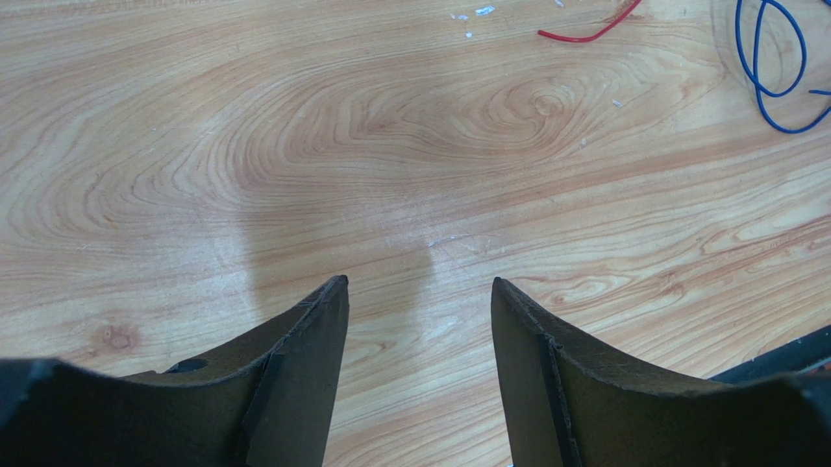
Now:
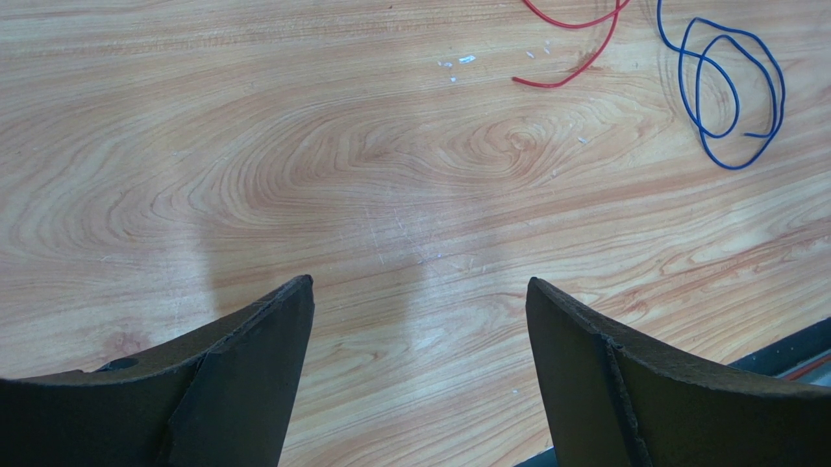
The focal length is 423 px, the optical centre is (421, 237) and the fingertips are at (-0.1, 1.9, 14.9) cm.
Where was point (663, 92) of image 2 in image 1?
[714, 44]
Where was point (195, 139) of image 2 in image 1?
[176, 112]
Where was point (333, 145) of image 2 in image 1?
[332, 115]
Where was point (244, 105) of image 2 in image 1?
[229, 71]
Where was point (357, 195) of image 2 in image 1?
[360, 171]
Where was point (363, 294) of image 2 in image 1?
[368, 281]
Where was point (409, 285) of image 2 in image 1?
[419, 270]
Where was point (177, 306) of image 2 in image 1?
[167, 297]
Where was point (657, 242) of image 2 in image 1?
[699, 218]
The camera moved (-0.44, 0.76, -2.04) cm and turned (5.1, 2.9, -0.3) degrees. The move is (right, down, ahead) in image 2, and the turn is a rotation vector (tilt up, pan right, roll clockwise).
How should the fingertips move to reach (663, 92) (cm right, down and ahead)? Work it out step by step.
In image 1: (714, 44)
Lens distortion: small, but the point shifts too little to triangulate reliably
Depth ≈ 25.6 cm
Right of the camera ≈ 14.8 cm
Down from the camera ≈ -8.9 cm
From the fingertips = (right, down, depth) − fingertips = (14.8, -8.9, 25.6) − (-0.1, 1.9, 14.9) = (14.9, -10.8, 10.7) cm
Would the fingertips close on that exact spot? no
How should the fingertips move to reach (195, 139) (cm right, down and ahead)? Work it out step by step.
In image 1: (176, 112)
Lens distortion: small
Without the rotation = (176, 112) rotated by (-5.1, -2.9, 0.3) degrees = (153, 147)
Disparity in x = 153 − 195 = -42 px
Pixels from centre = 153 − 421 = -268 px
Depth = (focal length × move right − pixels from centre × move ahead) / disparity = (423 × (-0.44) − (-268) × (-2.04)) / (-42) = (-186.12 − 546.72) / (-42) = -732.84 / (-42) = 17.4 cm
Right of the camera = (x − centre x) × depth / focal length = (195 − 421) × 17.4 / 423 = -9.3 cm
Down from the camera = (y − centre y) × depth / focal length = (139 − 237) × 17.4 / 423 = -4.0 cm
From the fingertips = (right, down, depth) − fingertips = (-9.3, -4.0, 17.4) − (-0.1, 1.9, 14.9) = (-9.2, -5.9, 2.5) cm
Would the fingertips close on that exact spot? no
